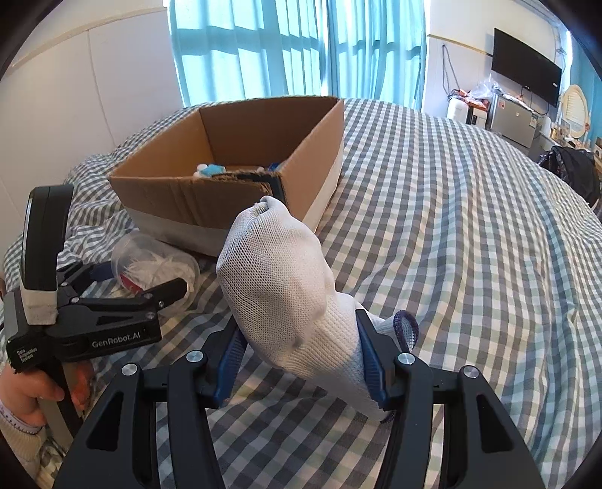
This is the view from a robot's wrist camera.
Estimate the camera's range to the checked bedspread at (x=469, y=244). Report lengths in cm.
18.7 cm
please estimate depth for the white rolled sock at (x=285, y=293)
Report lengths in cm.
8.5 cm
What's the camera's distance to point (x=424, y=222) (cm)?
22.8 cm
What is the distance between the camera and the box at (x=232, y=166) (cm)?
35.1 cm
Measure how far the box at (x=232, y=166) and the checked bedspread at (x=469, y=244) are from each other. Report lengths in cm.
35.1 cm
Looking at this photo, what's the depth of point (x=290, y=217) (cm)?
9.9 cm
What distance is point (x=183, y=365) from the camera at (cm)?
6.8 cm
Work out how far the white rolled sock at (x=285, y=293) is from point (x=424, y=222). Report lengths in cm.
20.7 cm
